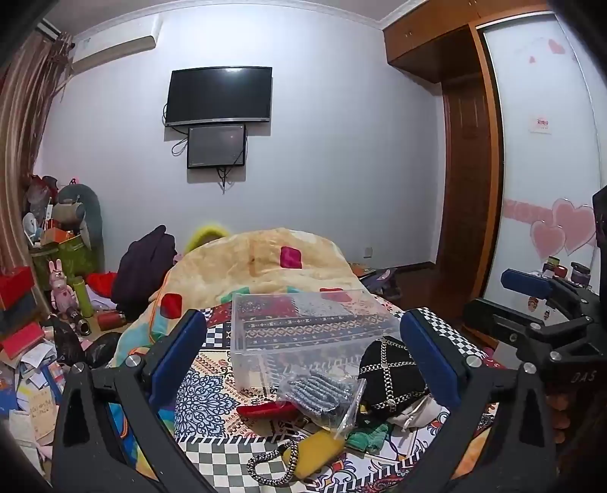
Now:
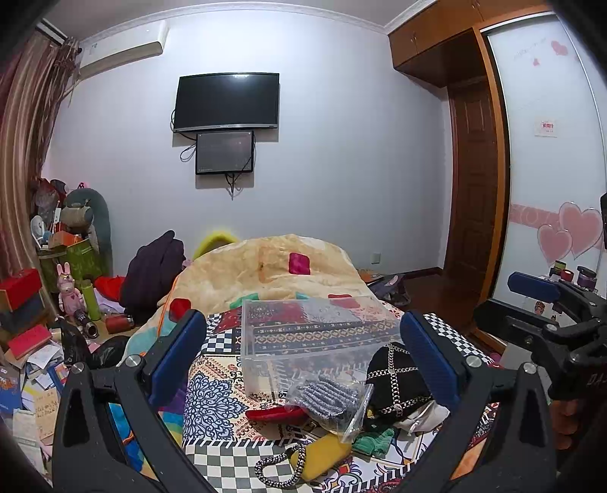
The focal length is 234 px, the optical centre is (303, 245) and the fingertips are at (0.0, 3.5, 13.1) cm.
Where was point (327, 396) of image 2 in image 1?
[319, 391]
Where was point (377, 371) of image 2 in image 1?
[370, 365]
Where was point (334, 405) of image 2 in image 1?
[326, 400]
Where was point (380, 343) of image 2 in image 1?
[372, 337]
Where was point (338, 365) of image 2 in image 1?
[330, 359]
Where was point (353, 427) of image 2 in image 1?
[346, 423]
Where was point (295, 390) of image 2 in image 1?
[286, 385]
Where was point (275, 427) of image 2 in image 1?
[267, 423]
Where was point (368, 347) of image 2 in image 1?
[360, 341]
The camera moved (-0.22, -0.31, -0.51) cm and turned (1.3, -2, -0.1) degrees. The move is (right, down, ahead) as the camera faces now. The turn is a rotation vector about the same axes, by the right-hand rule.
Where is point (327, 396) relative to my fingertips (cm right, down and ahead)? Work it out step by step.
In image 1: (319, 391)
Lens distortion: too large to triangulate
Depth ~ 21.6 cm
Right of the camera ~ 2.6 cm
Down from the camera ~ 16.6 cm
From the fingertips = (right, down, depth) - fingertips = (2.6, 16.6, 21.6) - (0.0, 3.5, 13.1) = (2.6, 13.1, 8.5) cm
Would closing now pinch that exact spot? no
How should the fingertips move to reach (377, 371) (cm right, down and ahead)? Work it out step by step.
In image 1: (370, 365)
Lens distortion: too large to triangulate
Depth ~ 23.8 cm
Right of the camera ~ 8.8 cm
Down from the camera ~ 15.0 cm
From the fingertips = (right, down, depth) - fingertips = (8.8, 15.0, 23.8) - (0.0, 3.5, 13.1) = (8.8, 11.5, 10.7) cm
Would closing now pinch that exact spot? no
